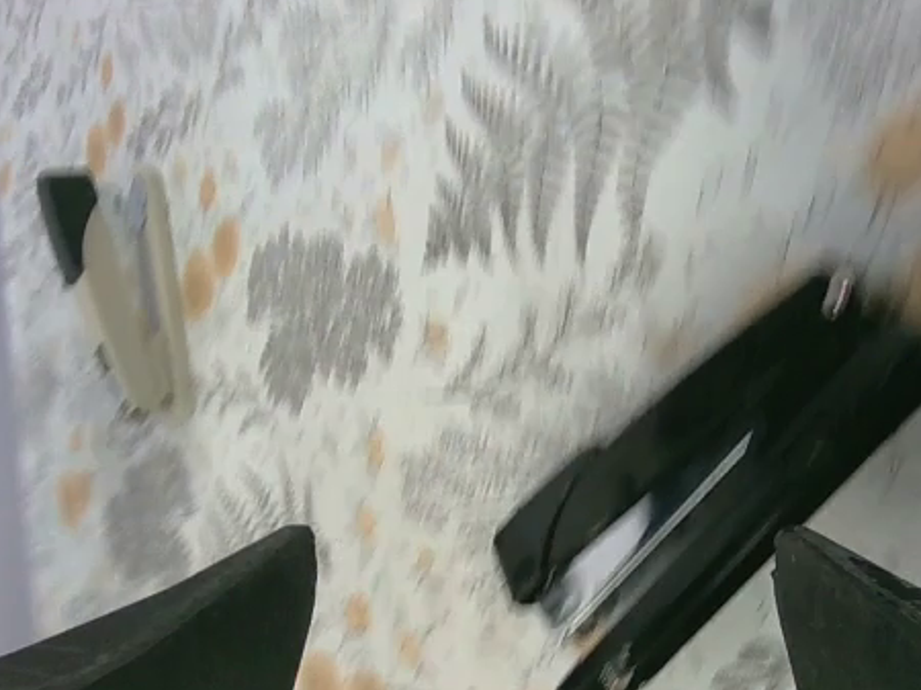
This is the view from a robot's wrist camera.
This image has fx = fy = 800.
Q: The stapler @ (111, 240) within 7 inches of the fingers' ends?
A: No
